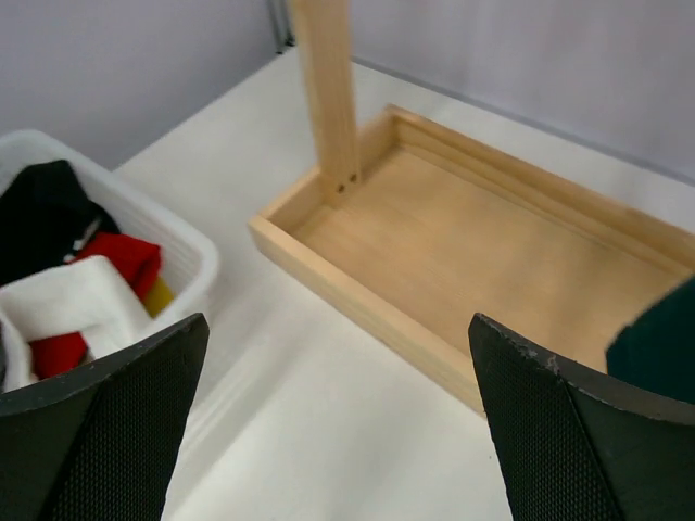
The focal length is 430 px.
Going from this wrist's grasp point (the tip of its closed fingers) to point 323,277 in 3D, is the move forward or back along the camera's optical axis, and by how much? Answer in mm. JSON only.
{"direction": "forward", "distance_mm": 237}

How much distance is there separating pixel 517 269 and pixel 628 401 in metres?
0.364

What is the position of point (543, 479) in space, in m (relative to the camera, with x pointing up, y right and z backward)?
(-0.049, 0.045, -0.096)

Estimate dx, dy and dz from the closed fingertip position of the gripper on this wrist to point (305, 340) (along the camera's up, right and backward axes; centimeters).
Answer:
(-5.2, -3.6, -25.6)

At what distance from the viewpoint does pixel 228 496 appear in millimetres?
333

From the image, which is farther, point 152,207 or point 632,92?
point 632,92

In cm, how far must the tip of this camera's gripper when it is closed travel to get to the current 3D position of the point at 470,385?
21.3

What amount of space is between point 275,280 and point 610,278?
0.332 metres

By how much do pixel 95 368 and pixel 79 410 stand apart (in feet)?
0.059

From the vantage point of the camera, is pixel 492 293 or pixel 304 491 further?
pixel 492 293

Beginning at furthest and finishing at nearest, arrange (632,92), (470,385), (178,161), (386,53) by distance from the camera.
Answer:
(386,53), (178,161), (632,92), (470,385)

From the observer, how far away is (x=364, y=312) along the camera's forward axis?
37.5 cm

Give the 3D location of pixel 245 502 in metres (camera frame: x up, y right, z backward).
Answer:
(-0.186, -0.079, -0.330)

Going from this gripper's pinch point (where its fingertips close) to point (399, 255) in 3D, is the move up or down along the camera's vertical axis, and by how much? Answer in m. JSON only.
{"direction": "up", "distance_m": 0.029}

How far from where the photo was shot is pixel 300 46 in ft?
1.113

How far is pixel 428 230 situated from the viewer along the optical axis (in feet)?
1.512

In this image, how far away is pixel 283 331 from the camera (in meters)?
0.413

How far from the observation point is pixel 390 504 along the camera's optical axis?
1.048 feet

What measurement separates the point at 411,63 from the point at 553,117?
22.5cm

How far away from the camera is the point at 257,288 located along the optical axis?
0.444m

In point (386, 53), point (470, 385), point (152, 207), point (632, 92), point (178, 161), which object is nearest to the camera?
point (470, 385)

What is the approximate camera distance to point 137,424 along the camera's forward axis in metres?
0.100

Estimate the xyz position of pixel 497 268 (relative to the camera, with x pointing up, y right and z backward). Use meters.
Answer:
(-0.005, 0.151, -0.425)

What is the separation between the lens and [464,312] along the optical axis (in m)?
0.401

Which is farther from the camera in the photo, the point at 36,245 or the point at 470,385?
the point at 36,245

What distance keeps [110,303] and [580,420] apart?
0.338m

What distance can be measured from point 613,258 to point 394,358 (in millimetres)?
241
